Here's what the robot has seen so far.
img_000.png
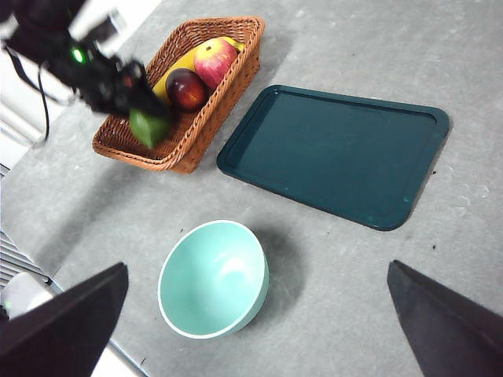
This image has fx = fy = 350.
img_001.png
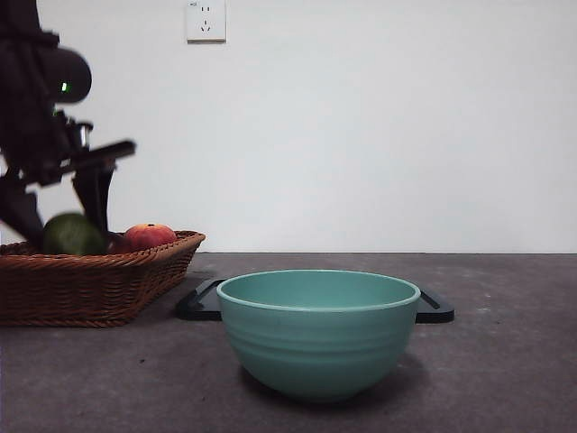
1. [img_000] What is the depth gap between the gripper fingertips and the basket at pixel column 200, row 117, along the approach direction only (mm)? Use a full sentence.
The forward offset of the basket at pixel column 200, row 117 from the gripper's fingertips along the approach axis is 378 mm.
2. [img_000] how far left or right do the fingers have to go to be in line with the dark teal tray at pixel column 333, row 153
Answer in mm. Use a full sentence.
The left/right displacement of the dark teal tray at pixel column 333, row 153 relative to the tool tip is 93 mm to the right.
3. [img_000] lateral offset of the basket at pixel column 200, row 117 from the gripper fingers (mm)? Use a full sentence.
The left/right gap between the gripper fingers and the basket at pixel column 200, row 117 measures 78 mm to the left.
